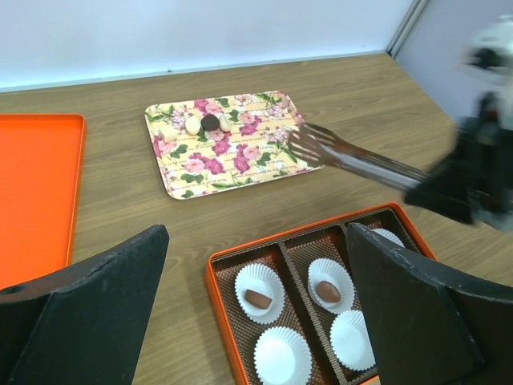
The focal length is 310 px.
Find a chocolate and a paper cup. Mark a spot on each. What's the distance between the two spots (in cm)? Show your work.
Chocolate: at (255, 298), depth ≈ 41.4 cm
Paper cup: at (282, 352), depth ≈ 37.9 cm
Difference across the image ≈ 6.4 cm
Depth difference = 41.4 - 37.9 = 3.5 cm
Total distance = √(difference across the image² + depth difference²) = √(6.4² + 3.5²) = 7.3 cm
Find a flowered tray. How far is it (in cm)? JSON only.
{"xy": [205, 164], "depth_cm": 53.5}
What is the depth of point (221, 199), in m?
0.51
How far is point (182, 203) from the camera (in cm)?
48.7
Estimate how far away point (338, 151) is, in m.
0.37
